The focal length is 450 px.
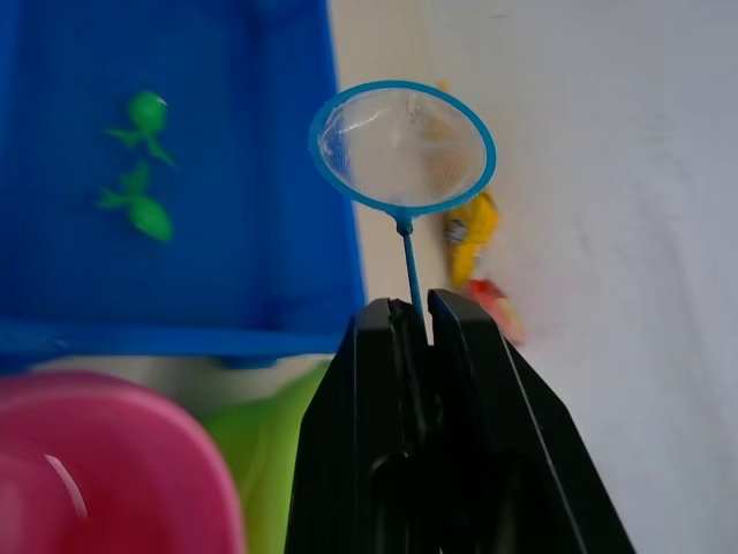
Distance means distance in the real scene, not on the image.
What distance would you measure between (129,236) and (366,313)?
199 mm

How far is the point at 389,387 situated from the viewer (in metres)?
0.06

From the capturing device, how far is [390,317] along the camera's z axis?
0.08 metres

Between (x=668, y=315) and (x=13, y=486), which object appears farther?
(x=668, y=315)

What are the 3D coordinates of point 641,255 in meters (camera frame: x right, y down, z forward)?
(0.389, -0.026, 0.640)

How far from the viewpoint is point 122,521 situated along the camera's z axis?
0.601 ft

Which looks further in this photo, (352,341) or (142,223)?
(142,223)

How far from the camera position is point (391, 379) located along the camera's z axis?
6.4cm

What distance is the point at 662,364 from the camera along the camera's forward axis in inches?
24.66

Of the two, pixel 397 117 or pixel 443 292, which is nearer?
pixel 443 292

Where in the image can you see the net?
(403, 149)

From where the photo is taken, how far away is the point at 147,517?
18.0 cm

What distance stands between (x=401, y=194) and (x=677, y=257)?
612 millimetres

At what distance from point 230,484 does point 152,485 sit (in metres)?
0.03

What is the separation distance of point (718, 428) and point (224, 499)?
686 mm

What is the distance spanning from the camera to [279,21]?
13.66 inches

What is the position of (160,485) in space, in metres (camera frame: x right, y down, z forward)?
(-0.082, 0.083, 0.174)

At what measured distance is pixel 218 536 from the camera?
0.546 ft
